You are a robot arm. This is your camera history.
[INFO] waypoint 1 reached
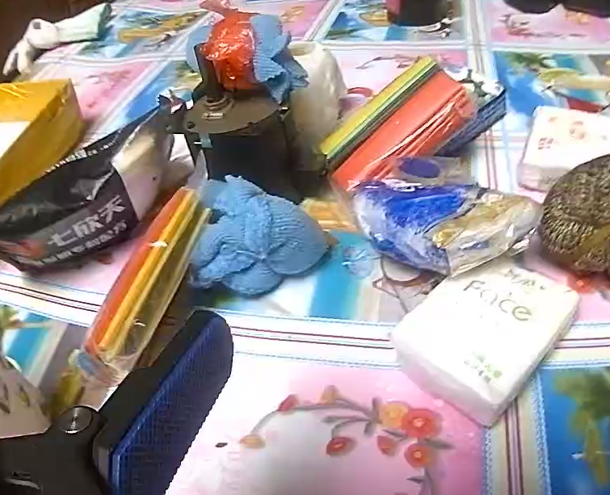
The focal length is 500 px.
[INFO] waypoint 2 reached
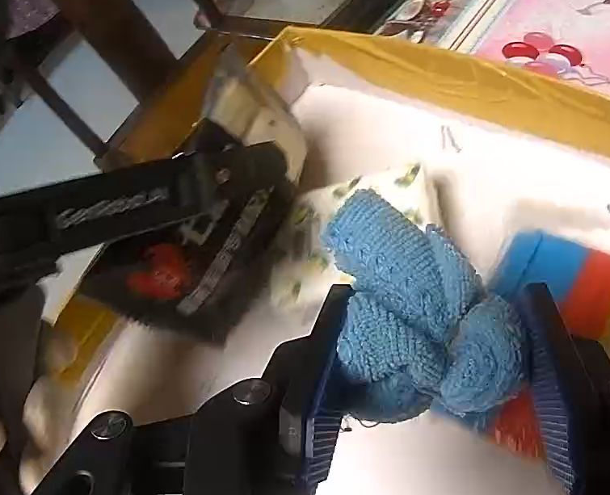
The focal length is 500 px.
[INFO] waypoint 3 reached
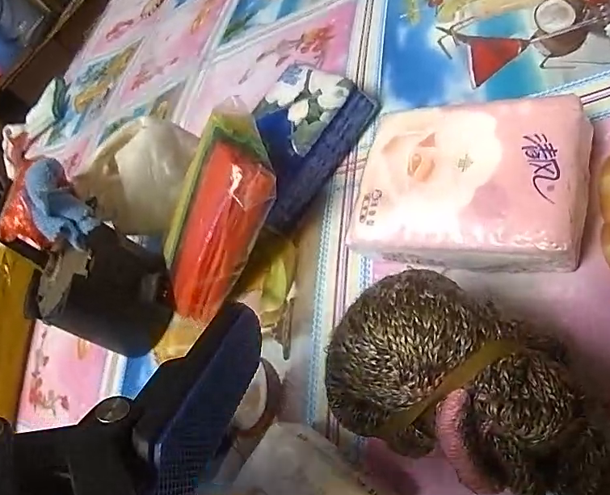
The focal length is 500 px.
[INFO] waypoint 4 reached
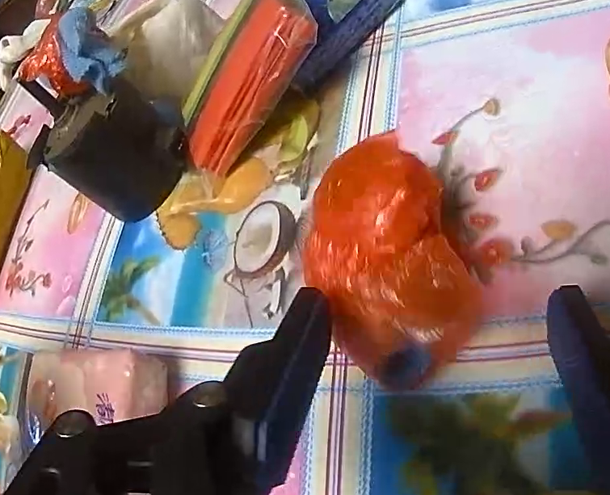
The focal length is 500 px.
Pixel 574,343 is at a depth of 3.6 inches.
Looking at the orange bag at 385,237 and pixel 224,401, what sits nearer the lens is pixel 224,401.
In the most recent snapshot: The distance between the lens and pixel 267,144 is 8.9 inches.
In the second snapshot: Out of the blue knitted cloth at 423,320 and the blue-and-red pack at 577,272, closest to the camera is the blue knitted cloth.
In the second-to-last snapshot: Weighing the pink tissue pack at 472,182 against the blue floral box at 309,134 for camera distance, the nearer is the pink tissue pack.
